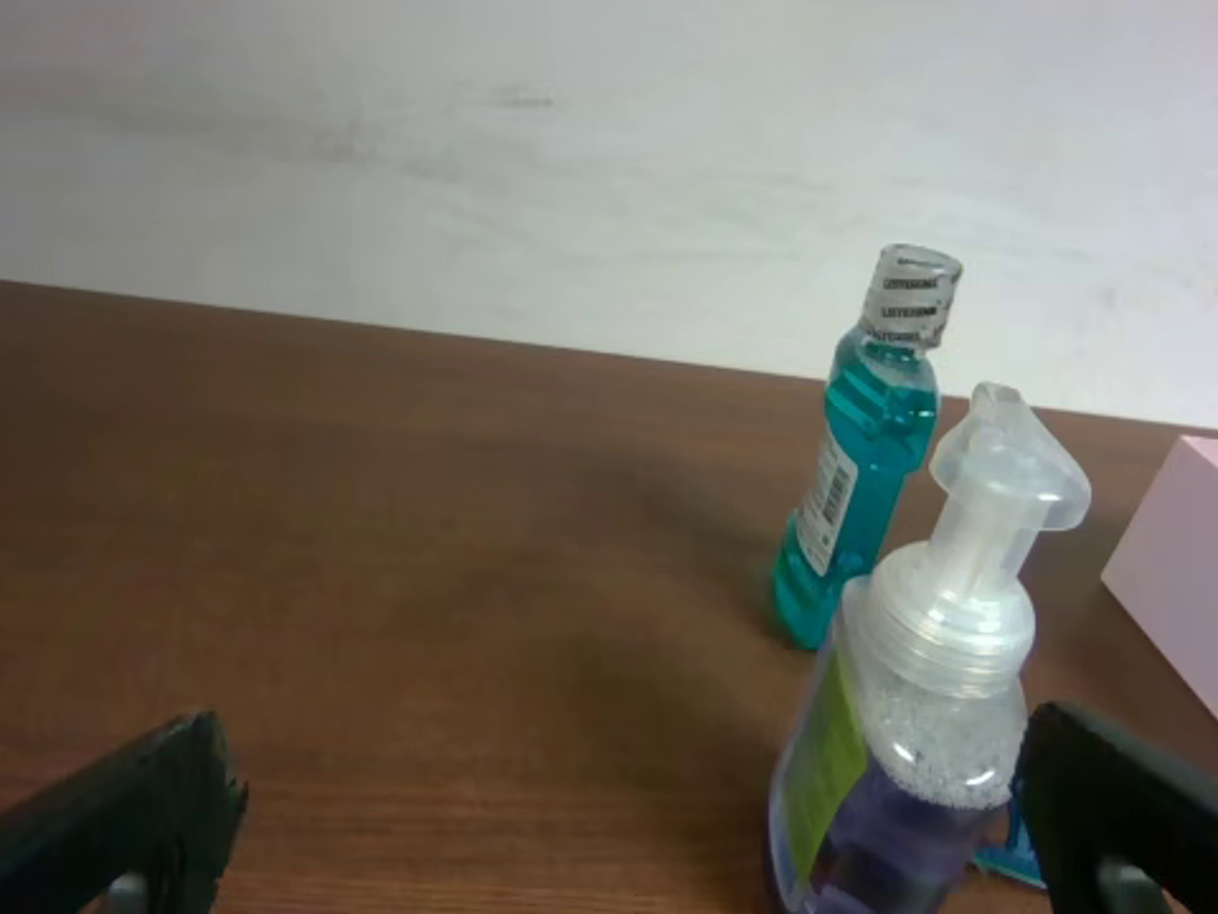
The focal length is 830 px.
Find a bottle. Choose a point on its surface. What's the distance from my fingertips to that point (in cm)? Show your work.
Where the fingertips would meet: at (628, 750), depth ~ 9.5 cm
Bottle: at (891, 785), depth ~ 19.2 cm
Ahead = object depth - fingertip depth = 19.2 - 9.5 = 9.7 cm
Right of the fingertips ~ 6.1 cm
Down from the fingertips ~ 4.3 cm
Straight-line distance = sqrt(ahead**2 + right**2 + down**2) = sqrt(9.7**2 + 6.1**2 + 4.3**2) = 12.2 cm
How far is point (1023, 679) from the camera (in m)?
0.373
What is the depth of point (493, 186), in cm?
56.7
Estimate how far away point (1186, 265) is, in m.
0.612
